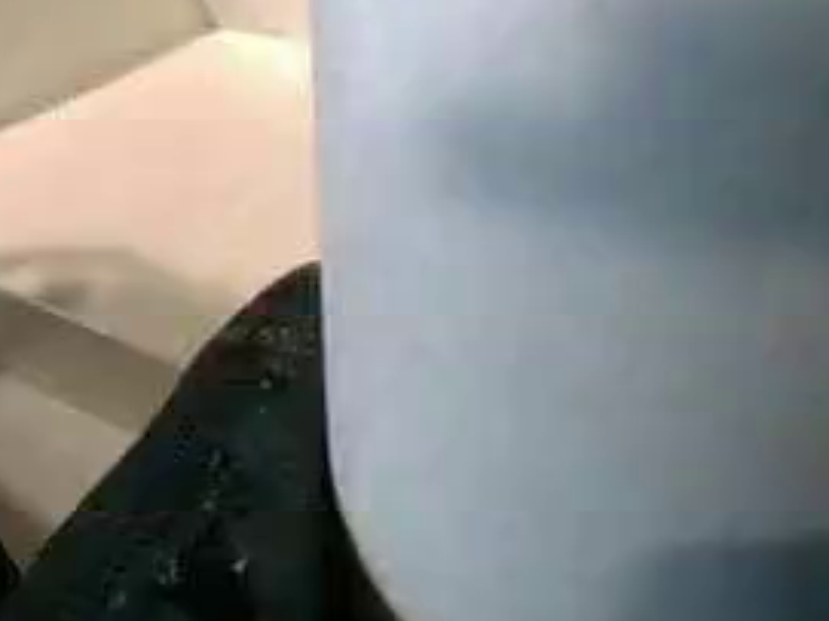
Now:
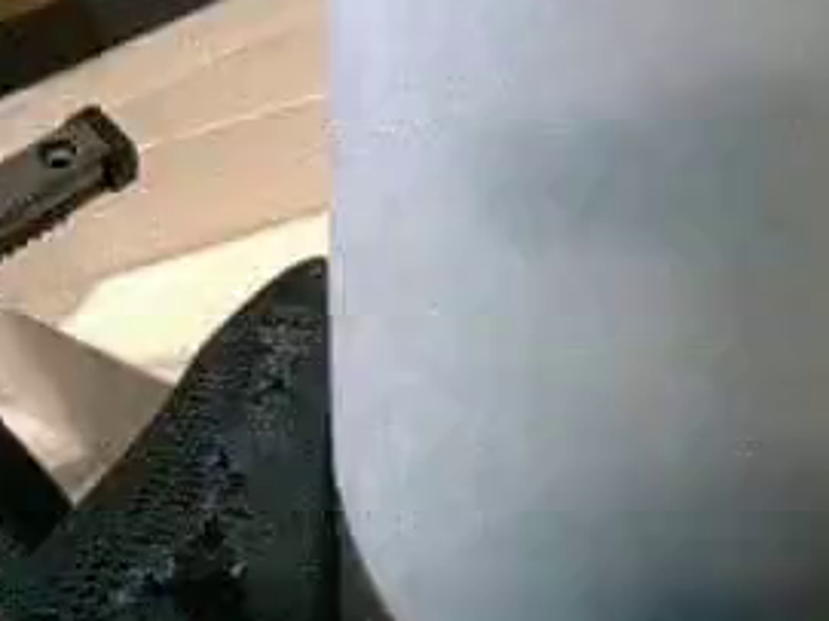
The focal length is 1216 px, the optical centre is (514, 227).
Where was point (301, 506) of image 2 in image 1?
on the gripper
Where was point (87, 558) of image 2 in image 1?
on the gripper
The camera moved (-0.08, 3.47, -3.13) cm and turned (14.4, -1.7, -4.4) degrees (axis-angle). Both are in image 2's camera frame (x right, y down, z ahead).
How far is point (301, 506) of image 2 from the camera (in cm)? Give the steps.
Same point in image 1: it moves with the camera, so can't triangulate
Depth by eye ~ 7.6 cm
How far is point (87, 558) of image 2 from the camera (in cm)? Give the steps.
Same point in image 1: it moves with the camera, so can't triangulate
Depth by eye ~ 6.9 cm
